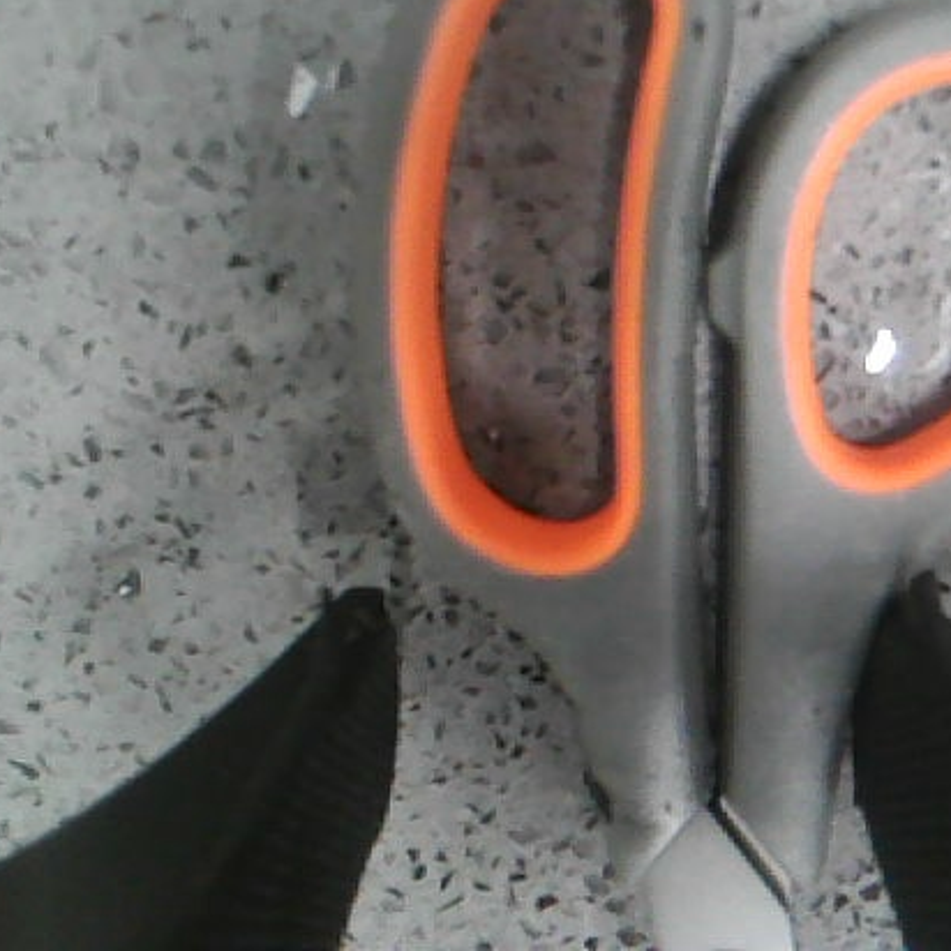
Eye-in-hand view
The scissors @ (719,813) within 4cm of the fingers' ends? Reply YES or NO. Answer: YES
